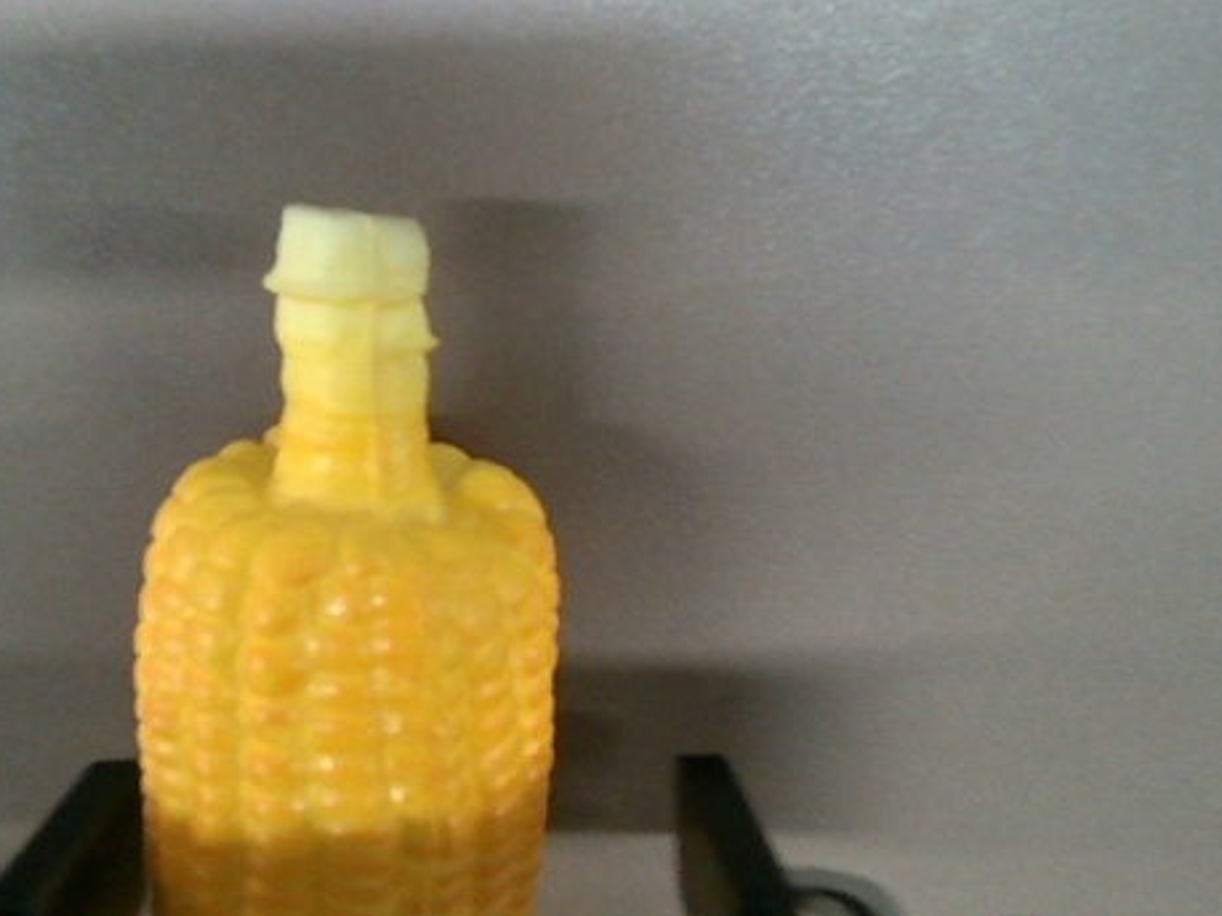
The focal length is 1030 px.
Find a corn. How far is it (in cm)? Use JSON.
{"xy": [347, 643], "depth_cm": 10.9}
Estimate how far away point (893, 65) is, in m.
0.13
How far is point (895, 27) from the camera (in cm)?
12.7
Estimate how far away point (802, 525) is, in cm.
14.7
